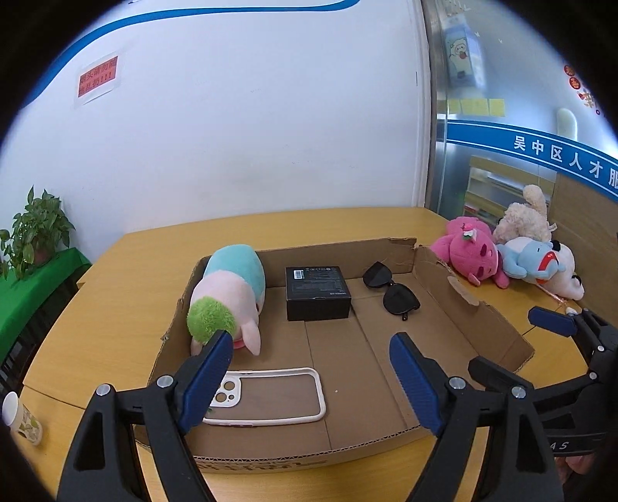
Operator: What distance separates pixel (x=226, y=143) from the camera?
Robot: Roughly 73.4 centimeters
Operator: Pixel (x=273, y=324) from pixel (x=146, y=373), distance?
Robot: Roughly 22.3 centimeters
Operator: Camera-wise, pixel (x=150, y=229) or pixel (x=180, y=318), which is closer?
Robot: Pixel (x=180, y=318)
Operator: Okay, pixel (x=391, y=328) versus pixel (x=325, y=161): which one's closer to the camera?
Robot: Pixel (x=391, y=328)
